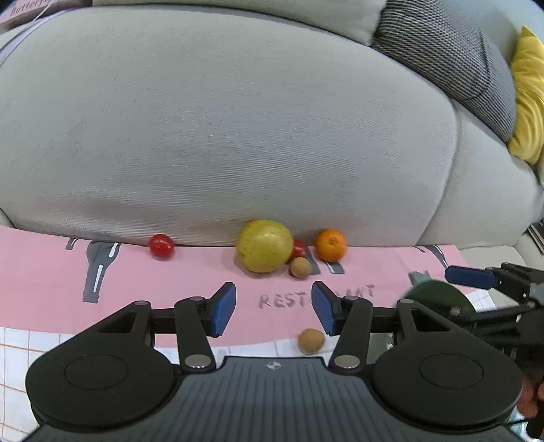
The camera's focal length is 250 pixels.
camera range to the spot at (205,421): 4.0 cm.
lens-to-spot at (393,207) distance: 38.2 cm.
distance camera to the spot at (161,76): 21.4 cm.
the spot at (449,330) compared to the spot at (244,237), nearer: The spot at (449,330).
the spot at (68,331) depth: 17.6 cm.
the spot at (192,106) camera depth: 23.8 cm.
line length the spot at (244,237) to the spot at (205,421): 26.0 cm.
